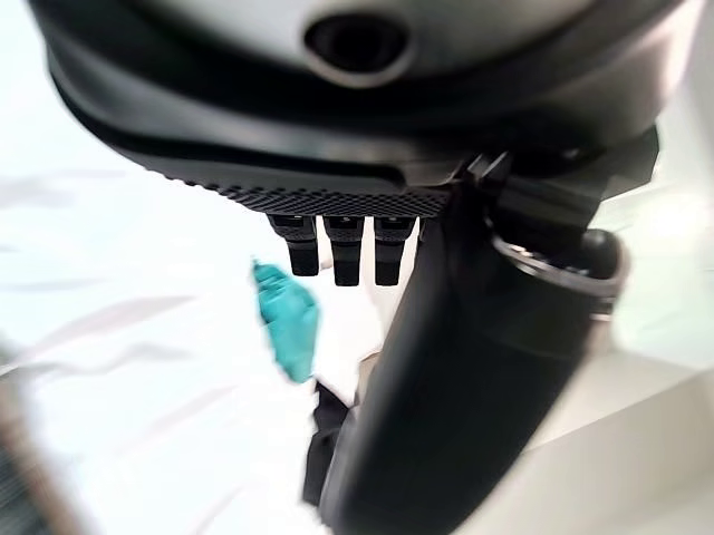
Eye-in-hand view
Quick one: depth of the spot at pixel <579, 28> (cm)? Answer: about 3.9 centimetres
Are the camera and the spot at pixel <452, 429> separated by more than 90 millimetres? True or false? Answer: false
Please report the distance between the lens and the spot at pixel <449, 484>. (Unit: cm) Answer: about 7.3 centimetres
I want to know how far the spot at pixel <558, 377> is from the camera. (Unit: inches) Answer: about 2.4 inches
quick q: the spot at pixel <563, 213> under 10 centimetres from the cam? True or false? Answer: true
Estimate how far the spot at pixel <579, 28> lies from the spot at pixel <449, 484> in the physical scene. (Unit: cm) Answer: about 8.1 centimetres
